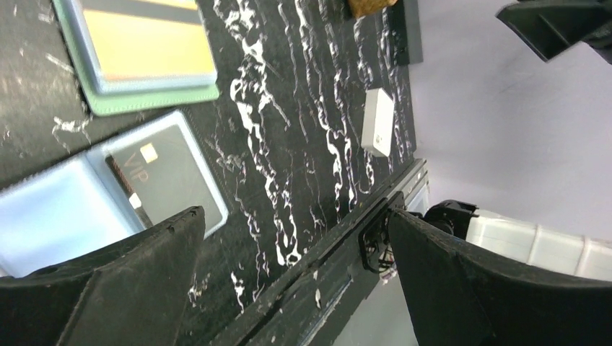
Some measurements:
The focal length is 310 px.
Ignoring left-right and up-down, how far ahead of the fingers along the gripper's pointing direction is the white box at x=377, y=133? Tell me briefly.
The white box at x=377, y=133: 29.8 cm.
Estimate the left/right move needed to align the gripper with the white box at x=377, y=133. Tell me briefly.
Approximately 12.8 cm right.
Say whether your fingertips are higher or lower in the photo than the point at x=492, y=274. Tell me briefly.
In the photo, the fingertips appear higher than the point at x=492, y=274.
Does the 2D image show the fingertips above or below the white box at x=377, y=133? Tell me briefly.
In the 2D image, the fingertips are below the white box at x=377, y=133.
